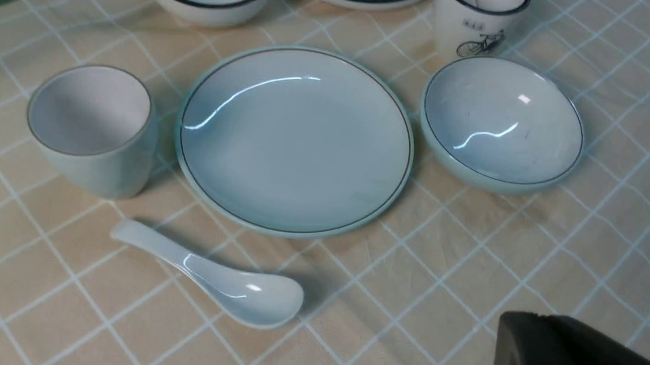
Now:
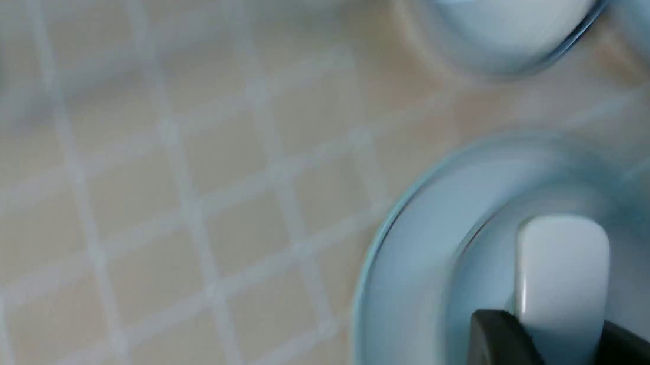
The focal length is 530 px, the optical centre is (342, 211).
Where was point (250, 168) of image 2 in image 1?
hidden
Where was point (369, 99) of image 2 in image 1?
[169, 37]
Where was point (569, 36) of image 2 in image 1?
out of view
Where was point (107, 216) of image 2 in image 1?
out of view
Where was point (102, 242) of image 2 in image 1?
out of view
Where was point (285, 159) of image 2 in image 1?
hidden
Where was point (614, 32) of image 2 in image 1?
out of view
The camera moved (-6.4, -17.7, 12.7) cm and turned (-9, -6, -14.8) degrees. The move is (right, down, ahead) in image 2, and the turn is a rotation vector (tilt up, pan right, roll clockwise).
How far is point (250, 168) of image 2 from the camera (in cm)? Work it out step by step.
Same point in image 1: hidden, so can't triangulate
Depth by eye ≈ 28.4 cm
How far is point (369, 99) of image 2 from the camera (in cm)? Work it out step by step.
Same point in image 1: (169, 37)
Lens distortion: small
Corrected for the turn = (169, 37) rotated by (9, 6, 14.8) degrees = (281, -89)
Disparity in y = -89 − 99 = -188 px
Pixels from centre = -89 − 211 = -300 px
Depth = (focal length × move down − pixels from centre × move ahead) ÷ disparity = (530 × (-17.7) − (-300) × 12.7) ÷ (-188) = (-9381 − (-3810)) ÷ (-188) = -5571 ÷ (-188) = 29.6 cm
